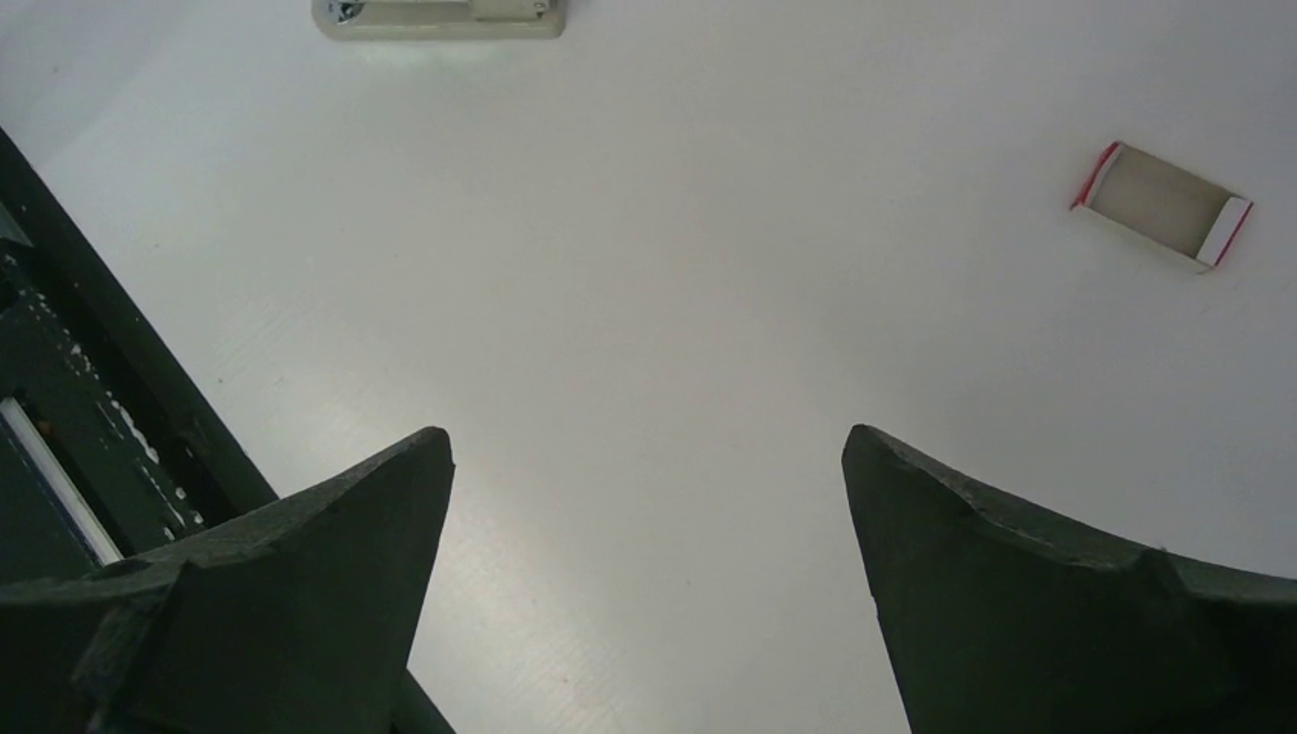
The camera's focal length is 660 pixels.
the red-and-white box est. width (m): 0.04
camera-to-red-and-white box distance (m): 0.32
